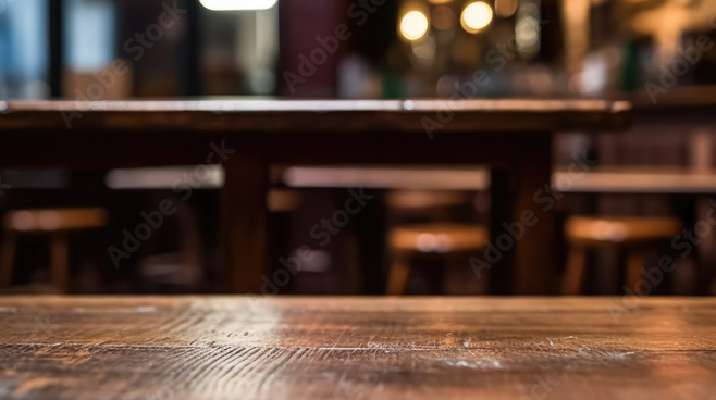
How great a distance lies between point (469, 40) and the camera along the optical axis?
7756 mm

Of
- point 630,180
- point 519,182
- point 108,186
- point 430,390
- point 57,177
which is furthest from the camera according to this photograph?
point 57,177

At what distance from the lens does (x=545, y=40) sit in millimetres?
7358

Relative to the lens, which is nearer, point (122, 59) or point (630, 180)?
point (630, 180)

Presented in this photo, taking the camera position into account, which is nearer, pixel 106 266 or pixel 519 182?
pixel 519 182

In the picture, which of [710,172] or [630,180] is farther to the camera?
[710,172]

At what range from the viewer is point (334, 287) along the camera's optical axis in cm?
511

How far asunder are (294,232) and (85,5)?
20.0 ft

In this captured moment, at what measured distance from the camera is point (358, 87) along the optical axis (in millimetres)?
5349

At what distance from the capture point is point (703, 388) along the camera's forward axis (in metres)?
0.63

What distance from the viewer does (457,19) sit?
775cm

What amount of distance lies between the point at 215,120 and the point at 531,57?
6.34 m

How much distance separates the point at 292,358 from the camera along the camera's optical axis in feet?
2.47

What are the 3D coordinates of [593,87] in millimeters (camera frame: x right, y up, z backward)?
(1715, 820, -5260)

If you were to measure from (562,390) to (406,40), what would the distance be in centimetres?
718

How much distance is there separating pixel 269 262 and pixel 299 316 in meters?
0.80

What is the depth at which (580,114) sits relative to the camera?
4.92 feet

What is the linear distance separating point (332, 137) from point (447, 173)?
2.33 metres

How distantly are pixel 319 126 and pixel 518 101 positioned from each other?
43 cm

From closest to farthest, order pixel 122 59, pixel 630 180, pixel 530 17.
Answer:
pixel 630 180 → pixel 530 17 → pixel 122 59

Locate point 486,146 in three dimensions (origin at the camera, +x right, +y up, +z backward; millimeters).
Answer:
(289, 121, -1637)

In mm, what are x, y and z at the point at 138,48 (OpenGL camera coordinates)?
(-2729, 1900, -9421)

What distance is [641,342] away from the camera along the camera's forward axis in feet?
2.62
